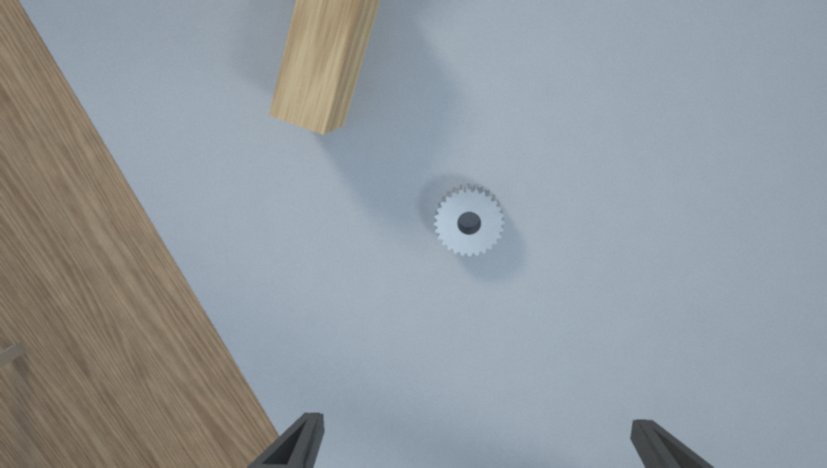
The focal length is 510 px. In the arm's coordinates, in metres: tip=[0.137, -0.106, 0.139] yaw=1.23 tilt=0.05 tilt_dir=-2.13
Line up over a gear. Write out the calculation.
Gear: pixel (473, 234)
Where the gripper would land: (468, 212)
Error right in the image: about 0.003 m
Error up in the image: about -0.009 m
Image right, in the arm's axes = (cos(yaw), sin(yaw)) = (cos(1.23), sin(1.23)) = (0.334, 0.942)
Image up, in the arm's axes = (-sin(yaw), cos(yaw)) = (-0.942, 0.334)
Move = error right * image right + error up * image up = 0.003 * (0.334, 0.942) + (-0.009) * (-0.942, 0.334) = (0.009, 0.000) m
Goal = tip + move = (0.137, -0.106) + (0.009, 0.000) = (0.146, -0.106) m
Distance to move = sqrt(0.009^2 + 0.000^2) = 0.009 m
Lined up already (within 0.02 m)? 0.009 < 0.02, so yes
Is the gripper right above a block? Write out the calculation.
Block: pixel (322, 62)
Where the gripper would land: (468, 212)
Error right in the image: about -0.077 m
Error up in the image: about 0.092 m
Image right, in the arm's axes = (cos(yaw), sin(yaw)) = (cos(1.23), sin(1.23)) = (0.334, 0.942)
Image up, in the arm's axes = (-sin(yaw), cos(yaw)) = (-0.942, 0.334)
Move = error right * image right + error up * image up = -0.077 * (0.334, 0.942) + 0.092 * (-0.942, 0.334) = (-0.112, -0.042) m
Goal = tip + move = (0.137, -0.106) + (-0.112, -0.042) = (0.025, -0.148) m
Distance to move = sqrt((-0.112)^2 + (-0.042)^2) = 0.120 m
Lined up (within 0.02 m)? 0.120 >= 0.02, so no
